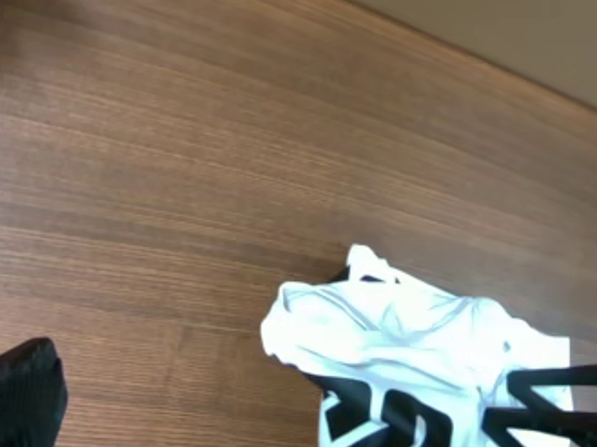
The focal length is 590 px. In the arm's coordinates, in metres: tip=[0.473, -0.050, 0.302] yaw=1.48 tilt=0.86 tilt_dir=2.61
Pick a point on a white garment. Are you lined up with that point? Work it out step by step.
White garment: at (358, 315)
Going straight down, the gripper lands at: (126, 343)
Error right in the picture ≈ 0.142 m
Error up in the picture ≈ 0.020 m
Picture right, in the arm's axes = (cos(yaw), sin(yaw)) = (cos(1.48), sin(1.48)) = (0.091, 0.996)
Picture up, in the arm's axes = (-sin(yaw), cos(yaw)) = (-0.996, 0.091)
Move = error right · picture right + error up · picture up = 0.142 · (0.091, 0.996) + 0.020 · (-0.996, 0.091) = (-0.007, 0.143) m
Goal = tip + move = (0.473, -0.050) + (-0.007, 0.143) = (0.466, 0.093) m
Length of the move = √((-0.007)² + 0.143²) = 0.143 m
Lined up (within 0.02 m)? 0.143 ≥ 0.02, so no
